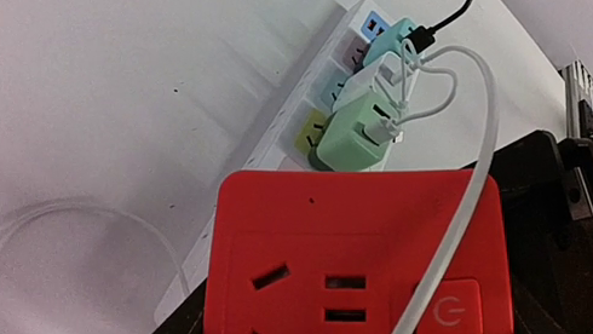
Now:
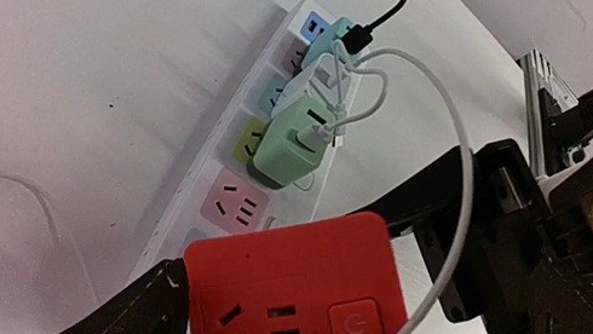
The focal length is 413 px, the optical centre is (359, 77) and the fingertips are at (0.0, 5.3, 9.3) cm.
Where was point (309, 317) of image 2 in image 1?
[382, 295]
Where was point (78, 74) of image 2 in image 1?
[142, 58]
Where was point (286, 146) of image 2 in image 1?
[352, 138]
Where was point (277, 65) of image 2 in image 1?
[339, 61]
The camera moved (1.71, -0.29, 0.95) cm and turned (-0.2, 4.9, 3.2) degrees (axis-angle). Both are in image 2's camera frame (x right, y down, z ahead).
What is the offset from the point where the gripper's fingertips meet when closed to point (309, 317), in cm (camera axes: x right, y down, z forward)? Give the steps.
Same point in image 1: (382, 295)
Lens distortion: too large to triangulate
Depth ≈ 9.1 cm
Right of the camera ≈ -1.3 cm
Down from the camera ≈ 6.0 cm
Offset = (right, down, depth) - fingertips = (-1.3, 6.0, 9.1) - (0.0, 5.3, 9.3) = (-1.3, 0.7, -0.2) cm
Would the fingertips close on that exact spot? yes
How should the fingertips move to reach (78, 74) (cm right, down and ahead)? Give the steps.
Same point in image 1: (142, 58)
Lens distortion: too large to triangulate
Depth ≈ 21.3 cm
Right of the camera ≈ -17.3 cm
Down from the camera ≈ -0.2 cm
Offset = (right, down, depth) - fingertips = (-17.3, -0.2, 21.3) - (0.0, 5.3, 9.3) = (-17.3, -5.5, 12.0) cm
Would the fingertips close on that exact spot? no
